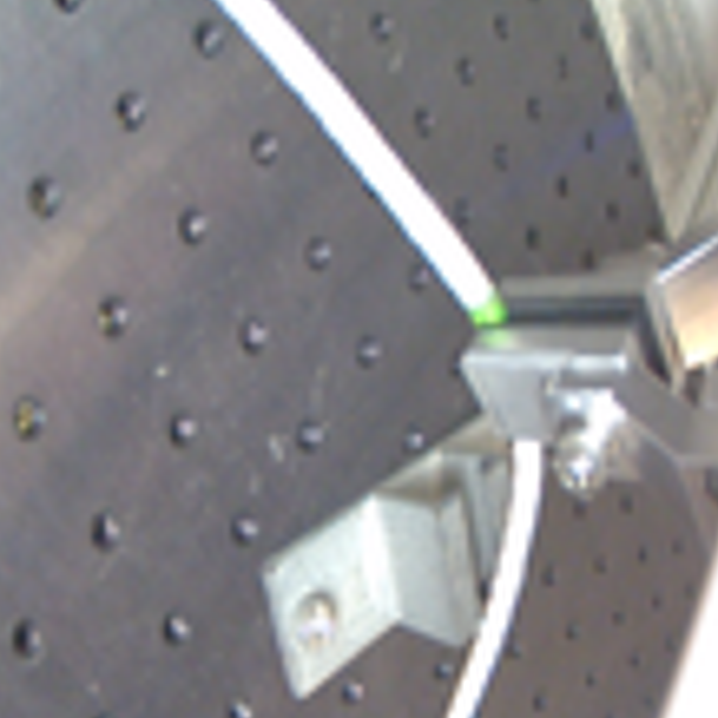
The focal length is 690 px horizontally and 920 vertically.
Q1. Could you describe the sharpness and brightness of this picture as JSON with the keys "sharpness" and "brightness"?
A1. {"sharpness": "blurry", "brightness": "well lit"}

Q2. Pick the farther one: the spot at column 36, row 365 or the fixture @ column 378, row 589.
A2. The fixture @ column 378, row 589.

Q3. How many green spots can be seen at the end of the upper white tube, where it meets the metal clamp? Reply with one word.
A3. One

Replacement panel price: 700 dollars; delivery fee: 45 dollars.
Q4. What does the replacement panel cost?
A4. 700 dollars

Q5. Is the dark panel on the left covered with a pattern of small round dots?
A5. Yes, small round dots are spread in a regular pattern across the dark panel.

Q6. distance camera the spot at column 609, row 609
A6. 25.1 cm.

